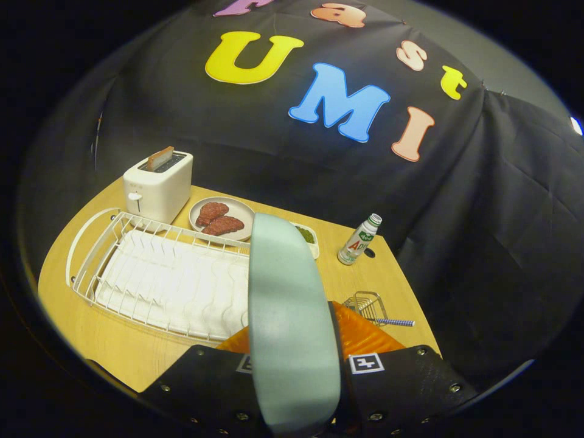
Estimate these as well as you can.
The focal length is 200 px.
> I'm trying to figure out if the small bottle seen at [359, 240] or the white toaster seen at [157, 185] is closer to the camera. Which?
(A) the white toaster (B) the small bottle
A
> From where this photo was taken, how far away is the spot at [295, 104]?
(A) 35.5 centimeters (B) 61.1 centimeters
B
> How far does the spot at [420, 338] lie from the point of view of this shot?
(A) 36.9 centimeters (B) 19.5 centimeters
A
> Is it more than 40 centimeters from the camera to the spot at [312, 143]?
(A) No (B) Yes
B
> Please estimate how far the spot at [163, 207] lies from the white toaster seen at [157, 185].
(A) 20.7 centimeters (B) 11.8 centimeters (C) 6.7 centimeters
C
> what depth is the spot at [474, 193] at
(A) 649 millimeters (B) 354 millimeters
A
